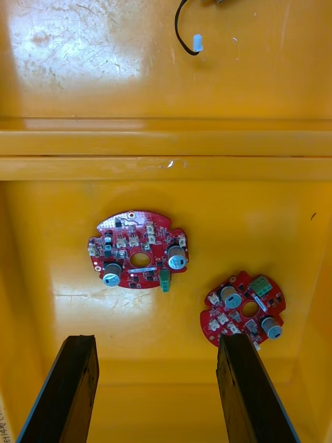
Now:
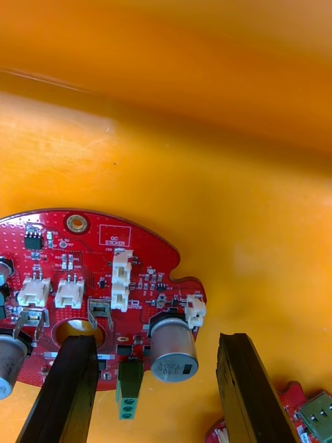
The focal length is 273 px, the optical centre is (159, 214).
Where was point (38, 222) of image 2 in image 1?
[119, 217]
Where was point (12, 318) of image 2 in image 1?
[114, 256]
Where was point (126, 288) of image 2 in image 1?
[153, 235]
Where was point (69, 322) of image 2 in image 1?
[135, 254]
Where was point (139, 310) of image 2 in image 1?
[161, 244]
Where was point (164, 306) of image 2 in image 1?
[170, 241]
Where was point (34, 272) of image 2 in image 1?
[120, 235]
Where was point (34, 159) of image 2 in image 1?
[112, 195]
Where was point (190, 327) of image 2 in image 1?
[181, 247]
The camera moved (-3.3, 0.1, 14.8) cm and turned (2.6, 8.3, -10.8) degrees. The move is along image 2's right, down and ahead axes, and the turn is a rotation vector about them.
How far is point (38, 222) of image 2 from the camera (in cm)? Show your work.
In image 1: (119, 217)
Lens distortion: small
Without the rotation = (119, 217) rotated by (-2.6, -8.3, 10.8) degrees = (77, 218)
Shift in x = 77 - 38 = 39 px
Pixels from centre = 77 - 159 = -82 px
Depth = (focal length · move right - pixels from centre · move ahead) / shift = (273 · (-3.3) - (-82) · 14.8) / 39 = (-900.9 - (-1213.6)) / 39 = 312.7 / 39 = 8.0 cm
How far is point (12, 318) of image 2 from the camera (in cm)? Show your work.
In image 1: (114, 256)
Lens distortion: small
Without the rotation = (114, 256) rotated by (-2.6, -8.3, 10.8) degrees = (63, 257)
Shift in y = 257 - 318 = -61 px
Pixels from centre = 257 - 214 = 43 px
Depth = (focal length · move down - pixels from centre · move ahead) / shift = (273 · 0.1 - 43 · 14.8) / (-61) = (27.3 - 636.4) / (-61) = -609.1 / (-61) = 10.0 cm
